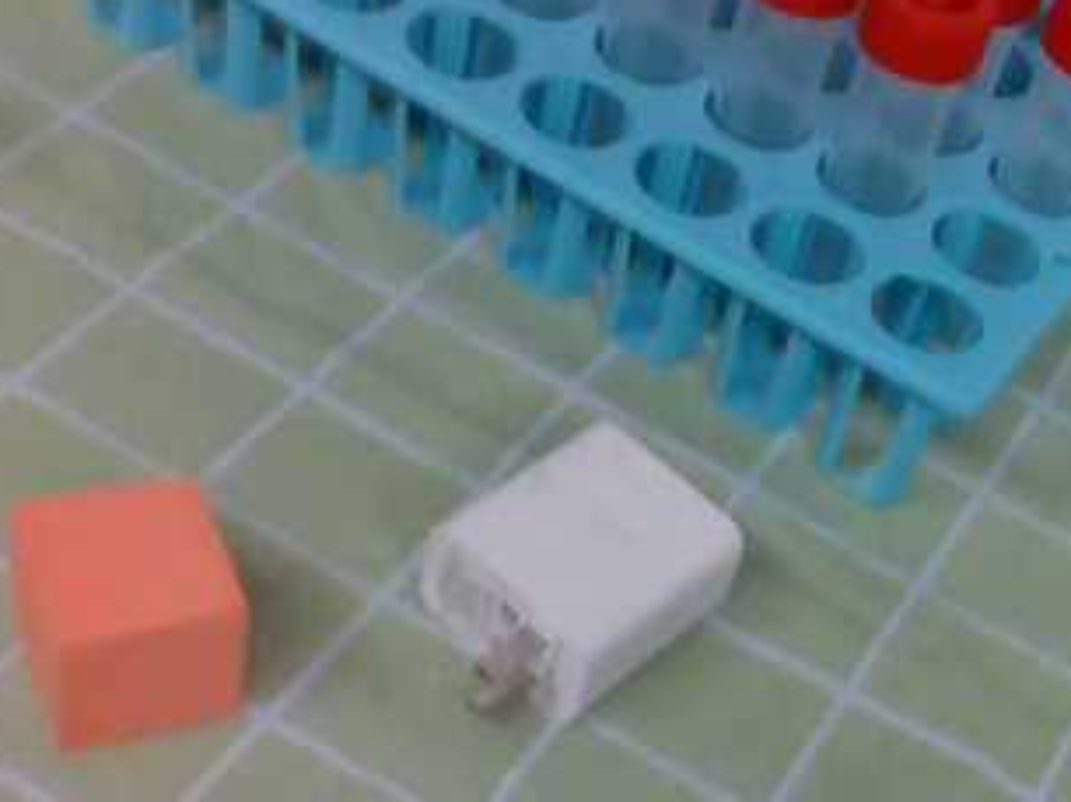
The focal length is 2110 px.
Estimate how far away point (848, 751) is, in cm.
45.5
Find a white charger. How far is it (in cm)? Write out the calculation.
Pixel: (593, 558)
Edges: (468, 650), (689, 484)
Apparent size = sqrt((689 - 468)^2 + (650 - 484)^2) = 276 px
Real size: about 5.9 cm
Distance from the camera = focal length * real size / apparent size = 2110 * 5.9 / 276 = 45.1 cm
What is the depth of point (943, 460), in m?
0.517
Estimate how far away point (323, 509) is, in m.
0.461
